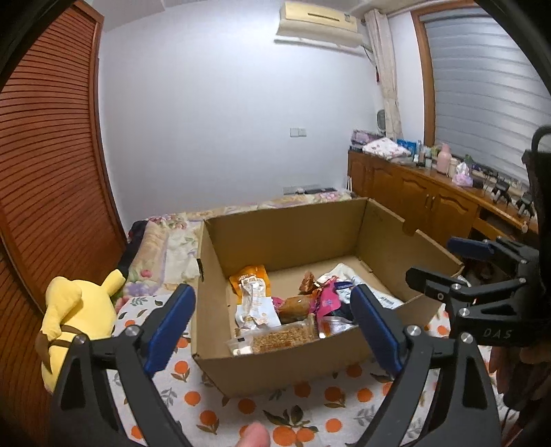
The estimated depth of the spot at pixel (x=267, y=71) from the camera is 5.2 feet.
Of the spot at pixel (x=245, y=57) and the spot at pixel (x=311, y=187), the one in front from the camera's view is the spot at pixel (x=245, y=57).
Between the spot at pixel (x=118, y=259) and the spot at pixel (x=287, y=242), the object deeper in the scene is the spot at pixel (x=118, y=259).
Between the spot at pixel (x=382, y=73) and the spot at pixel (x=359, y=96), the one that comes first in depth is the spot at pixel (x=382, y=73).
